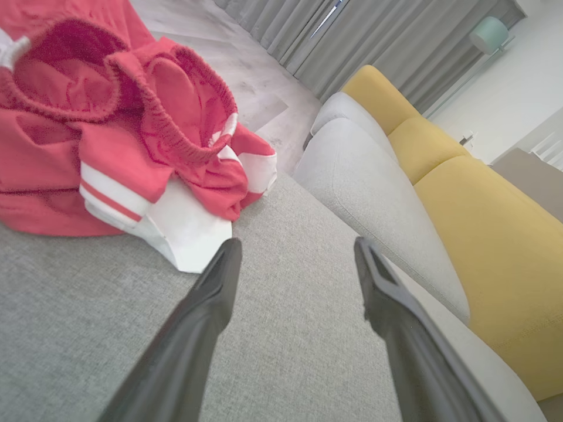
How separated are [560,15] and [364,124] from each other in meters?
2.148

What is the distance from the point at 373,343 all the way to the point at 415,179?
162.6cm

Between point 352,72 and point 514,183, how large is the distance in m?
2.459

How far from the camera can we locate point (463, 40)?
3.007 m

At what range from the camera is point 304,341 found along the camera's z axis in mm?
224

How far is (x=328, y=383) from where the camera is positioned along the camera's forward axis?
21.2 cm

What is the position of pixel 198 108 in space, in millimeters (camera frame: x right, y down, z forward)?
(-63, -79, 226)

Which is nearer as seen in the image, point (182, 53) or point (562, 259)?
point (182, 53)

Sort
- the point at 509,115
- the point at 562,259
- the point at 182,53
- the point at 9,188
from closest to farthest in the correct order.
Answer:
1. the point at 9,188
2. the point at 182,53
3. the point at 562,259
4. the point at 509,115

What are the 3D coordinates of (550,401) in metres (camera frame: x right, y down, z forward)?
(0.776, 0.550, 0.726)

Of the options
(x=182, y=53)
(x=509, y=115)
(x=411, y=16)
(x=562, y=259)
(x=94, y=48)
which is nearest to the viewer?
(x=94, y=48)

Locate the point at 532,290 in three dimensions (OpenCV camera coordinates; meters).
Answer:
(0.667, 0.210, 0.701)

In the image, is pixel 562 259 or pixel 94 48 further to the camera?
pixel 562 259

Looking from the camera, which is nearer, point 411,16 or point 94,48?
point 94,48

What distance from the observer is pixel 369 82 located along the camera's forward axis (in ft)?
8.528

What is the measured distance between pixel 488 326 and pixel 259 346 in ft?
2.694

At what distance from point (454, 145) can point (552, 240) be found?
1.062 meters

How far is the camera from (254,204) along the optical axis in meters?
0.309

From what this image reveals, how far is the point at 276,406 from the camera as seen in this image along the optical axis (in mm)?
178

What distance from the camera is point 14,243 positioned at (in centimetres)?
15.2

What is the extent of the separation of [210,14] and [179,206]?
3.089m

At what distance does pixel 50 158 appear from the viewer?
0.151 m

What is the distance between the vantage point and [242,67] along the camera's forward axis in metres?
2.191
